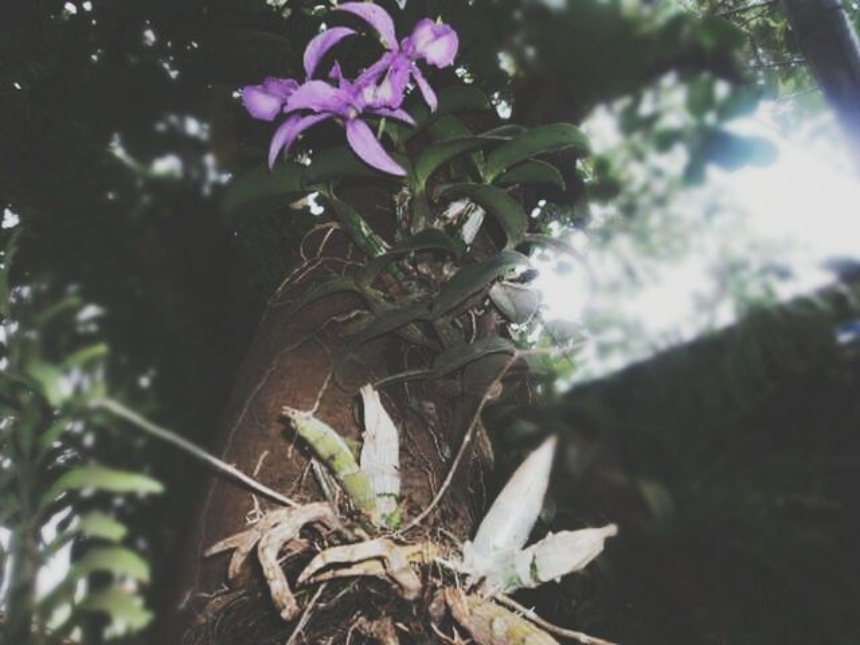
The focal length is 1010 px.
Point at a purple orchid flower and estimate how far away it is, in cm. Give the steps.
Position in the image: (341, 110)
Endpoints: (285, 109), (413, 124)
Size in pixels = sqrt((413 - 285)**2 + (124 - 109)**2) = 129 px
Physical size ~ 11.3 cm
Depth = focal length * physical size / size in pixels = 1010 * 11.3 / 129 = 88.5 cm
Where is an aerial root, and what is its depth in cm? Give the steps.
Position in the image: (273, 546)
Endpoints: (231, 579), (315, 503)
Size in pixels = sqrt((315 - 231)**2 + (579 - 503)**2) = 113 px
Physical size ~ 9.7 cm
Depth = focal length * physical size / size in pixels = 1010 * 9.7 / 113 = 86.7 cm
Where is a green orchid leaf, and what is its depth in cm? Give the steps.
Position in the image: (535, 147)
Endpoints: (487, 163), (581, 131)
Size in pixels = sqrt((581 - 487)**2 + (163 - 131)**2) = 99 px
Physical size ~ 11.3 cm
Depth = focal length * physical size / size in pixels = 1010 * 11.3 / 99 = 115.3 cm
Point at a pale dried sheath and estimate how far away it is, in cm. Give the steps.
Position in the image: (380, 457)
Endpoints: (371, 386), (391, 527)
Size in pixels = sqrt((391 - 371)**2 + (527 - 386)**2) = 142 px
Physical size ~ 13.3 cm
Depth = focal length * physical size / size in pixels = 1010 * 13.3 / 142 = 94.6 cm
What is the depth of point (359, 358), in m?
1.084
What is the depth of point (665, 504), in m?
0.482
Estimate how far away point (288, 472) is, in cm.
97.9
